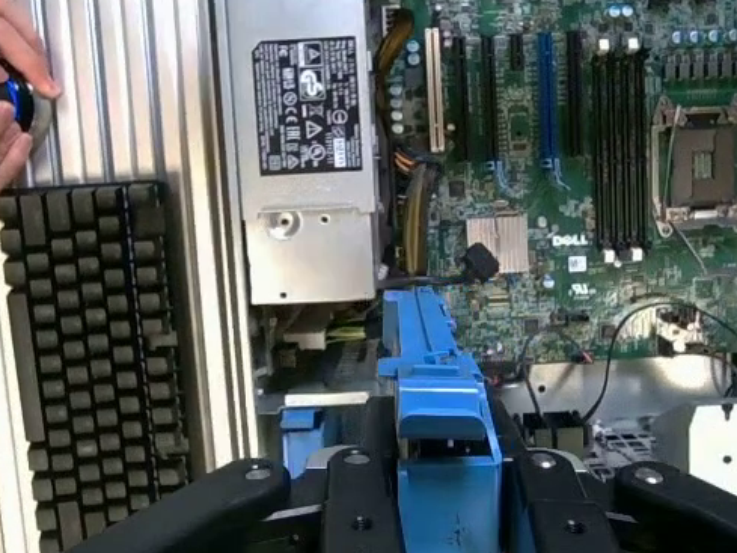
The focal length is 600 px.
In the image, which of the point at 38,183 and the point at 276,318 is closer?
the point at 276,318

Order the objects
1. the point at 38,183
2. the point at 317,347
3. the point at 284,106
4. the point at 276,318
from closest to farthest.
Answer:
the point at 284,106 < the point at 276,318 < the point at 317,347 < the point at 38,183

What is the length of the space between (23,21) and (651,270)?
1.646 feet

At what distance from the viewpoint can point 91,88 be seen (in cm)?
45.5

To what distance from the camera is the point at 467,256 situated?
38.5 cm

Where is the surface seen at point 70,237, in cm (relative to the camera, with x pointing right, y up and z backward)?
(-22.0, 2.9, -44.2)

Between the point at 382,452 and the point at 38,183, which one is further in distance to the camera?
the point at 38,183

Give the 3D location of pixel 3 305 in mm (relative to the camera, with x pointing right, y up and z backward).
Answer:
(-289, -22, -479)

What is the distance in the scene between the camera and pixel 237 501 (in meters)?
0.096

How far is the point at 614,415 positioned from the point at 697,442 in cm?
9.6

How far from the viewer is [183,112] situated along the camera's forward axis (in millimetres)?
454

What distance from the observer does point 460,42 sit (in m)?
0.414

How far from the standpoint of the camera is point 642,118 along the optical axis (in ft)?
1.386

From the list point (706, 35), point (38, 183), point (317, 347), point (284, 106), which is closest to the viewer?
point (284, 106)

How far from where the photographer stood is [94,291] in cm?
44.2

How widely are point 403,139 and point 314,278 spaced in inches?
6.80

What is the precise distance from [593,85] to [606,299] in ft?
0.526

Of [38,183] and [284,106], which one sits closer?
[284,106]

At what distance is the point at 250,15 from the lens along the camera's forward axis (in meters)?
0.282

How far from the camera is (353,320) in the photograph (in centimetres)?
39.9

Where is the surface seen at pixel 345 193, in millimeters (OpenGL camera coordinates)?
(-11, 41, -293)

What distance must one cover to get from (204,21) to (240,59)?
191mm

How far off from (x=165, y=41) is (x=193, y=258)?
167 millimetres
